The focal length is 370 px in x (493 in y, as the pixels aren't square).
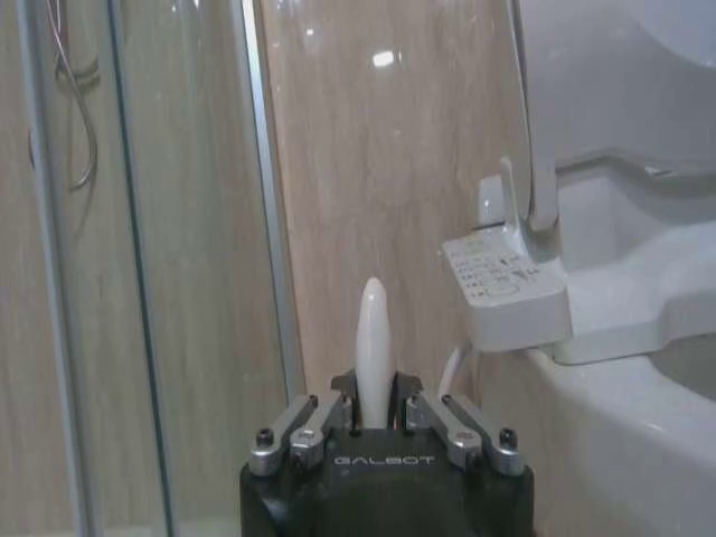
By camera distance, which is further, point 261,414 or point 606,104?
point 261,414

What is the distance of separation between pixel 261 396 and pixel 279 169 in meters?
0.33

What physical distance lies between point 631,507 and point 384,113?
58.9 cm

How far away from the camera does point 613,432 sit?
24.3 cm

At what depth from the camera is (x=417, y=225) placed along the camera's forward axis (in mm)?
661

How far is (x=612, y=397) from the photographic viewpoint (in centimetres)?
25.8

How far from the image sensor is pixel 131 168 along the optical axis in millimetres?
386

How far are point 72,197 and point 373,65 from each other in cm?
70.7

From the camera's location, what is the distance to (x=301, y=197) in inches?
27.73

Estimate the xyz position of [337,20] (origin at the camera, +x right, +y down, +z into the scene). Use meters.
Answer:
(-0.046, -0.389, 0.718)

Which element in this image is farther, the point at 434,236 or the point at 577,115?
the point at 434,236

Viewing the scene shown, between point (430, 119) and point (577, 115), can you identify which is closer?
point (577, 115)

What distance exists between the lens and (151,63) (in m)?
0.77

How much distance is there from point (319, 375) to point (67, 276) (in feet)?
1.38

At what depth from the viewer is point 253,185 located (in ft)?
2.31

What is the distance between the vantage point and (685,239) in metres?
0.34

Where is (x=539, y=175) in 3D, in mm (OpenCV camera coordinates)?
(172, -75, 343)
